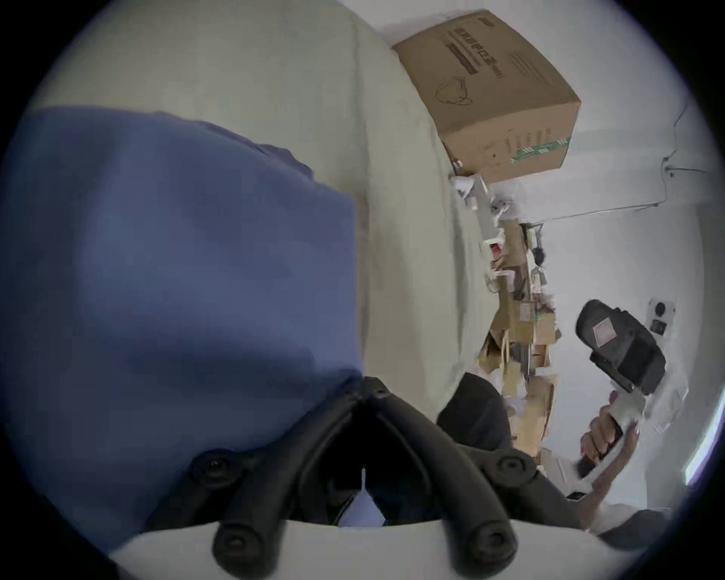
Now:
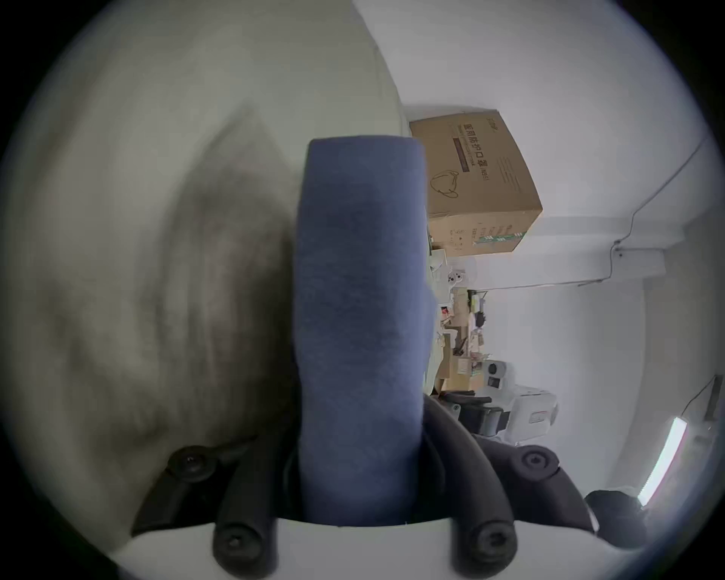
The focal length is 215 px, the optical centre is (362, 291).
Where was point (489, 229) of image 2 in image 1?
[525, 137]
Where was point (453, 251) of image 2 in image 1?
[491, 174]
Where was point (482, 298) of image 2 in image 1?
[537, 232]
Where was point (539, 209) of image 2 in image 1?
[577, 101]
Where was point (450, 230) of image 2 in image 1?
[478, 146]
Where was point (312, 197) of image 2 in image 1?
moved
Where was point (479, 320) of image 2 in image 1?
[538, 256]
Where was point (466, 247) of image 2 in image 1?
[505, 167]
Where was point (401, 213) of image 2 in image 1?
moved
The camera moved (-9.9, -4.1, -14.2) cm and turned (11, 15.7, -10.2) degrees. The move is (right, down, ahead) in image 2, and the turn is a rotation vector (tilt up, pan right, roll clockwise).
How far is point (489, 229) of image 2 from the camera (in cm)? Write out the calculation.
In image 1: (525, 137)
Lens distortion: too large to triangulate
Depth by eye ≈ 80.3 cm
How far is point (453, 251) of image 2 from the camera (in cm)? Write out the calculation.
In image 1: (491, 174)
Lens distortion: too large to triangulate
Depth by eye ≈ 109.7 cm
